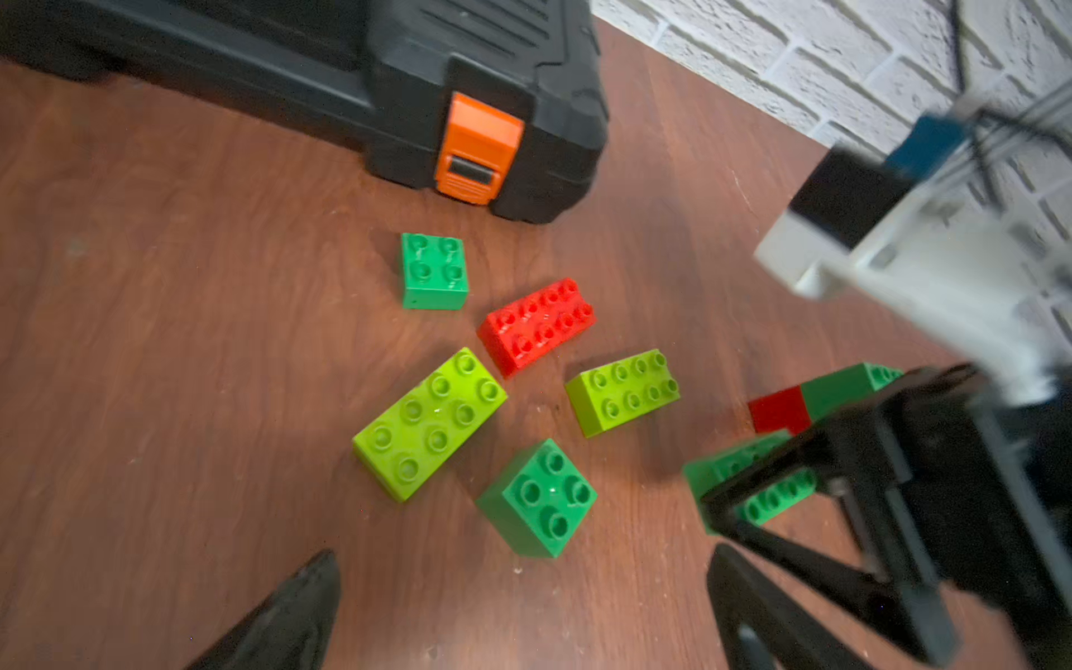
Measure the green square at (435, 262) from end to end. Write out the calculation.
True span ≈ 3.6 cm
Edges: (435, 237), (435, 309)
Span in the image = 309 − 237 = 72 px
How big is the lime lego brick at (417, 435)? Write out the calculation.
True span ≈ 6.4 cm
Edges: (374, 472), (489, 374)
Span in the image = √((489 − 374)² + (472 − 374)²) = 151 px
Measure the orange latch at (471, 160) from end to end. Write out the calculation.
True span ≈ 5.3 cm
Edges: (459, 199), (490, 107)
Span in the image = √((490 − 459)² + (199 − 107)²) = 97 px
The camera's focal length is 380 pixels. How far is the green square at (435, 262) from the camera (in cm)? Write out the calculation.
Depth = focal length × true span ÷ span in the image = 380 × 3.6 ÷ 72 = 19.0 cm
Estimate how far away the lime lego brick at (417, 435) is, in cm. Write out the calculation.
Depth = focal length × true span ÷ span in the image = 380 × 6.4 ÷ 151 = 16.1 cm
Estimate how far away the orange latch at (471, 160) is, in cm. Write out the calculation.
Depth = focal length × true span ÷ span in the image = 380 × 5.3 ÷ 97 = 20.8 cm
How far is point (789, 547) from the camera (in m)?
0.146
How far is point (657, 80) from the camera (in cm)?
42.6
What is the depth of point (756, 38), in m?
0.483
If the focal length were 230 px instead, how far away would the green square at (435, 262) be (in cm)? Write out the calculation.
Depth = focal length × true span ÷ span in the image = 230 × 3.6 ÷ 72 = 11.5 cm
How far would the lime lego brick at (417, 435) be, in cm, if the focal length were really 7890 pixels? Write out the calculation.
Depth = focal length × true span ÷ span in the image = 7890 × 6.4 ÷ 151 = 334.4 cm
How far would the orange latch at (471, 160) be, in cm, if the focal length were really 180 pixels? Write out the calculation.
Depth = focal length × true span ÷ span in the image = 180 × 5.3 ÷ 97 = 9.8 cm
